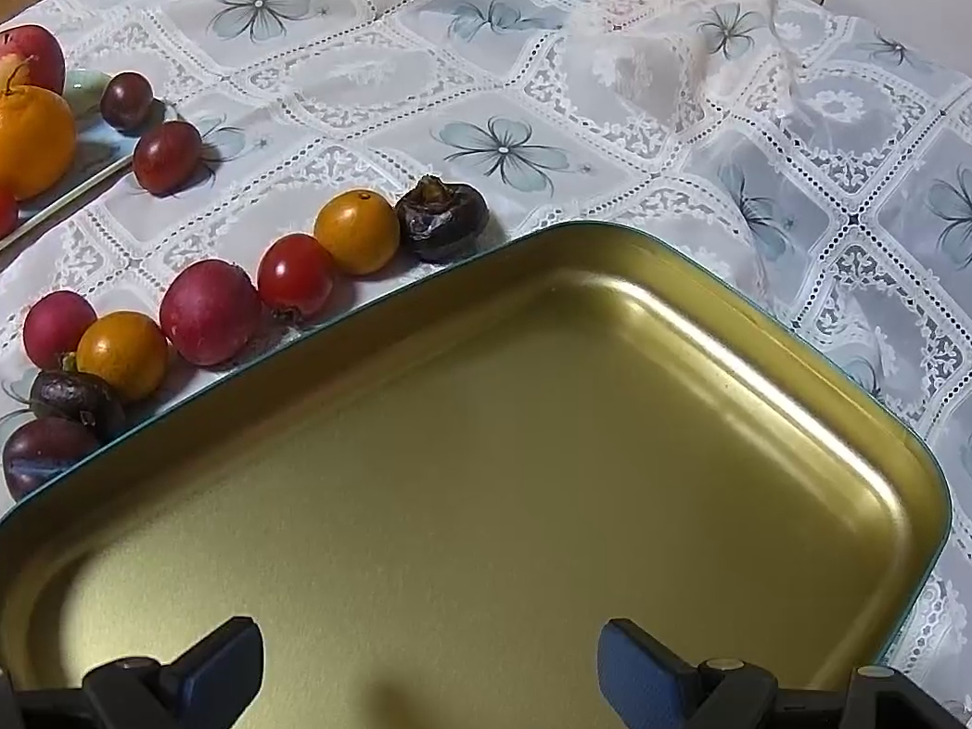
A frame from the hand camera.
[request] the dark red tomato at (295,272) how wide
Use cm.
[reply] 3.1
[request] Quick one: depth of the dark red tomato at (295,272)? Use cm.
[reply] 26.9
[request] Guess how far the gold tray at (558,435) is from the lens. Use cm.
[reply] 26.6
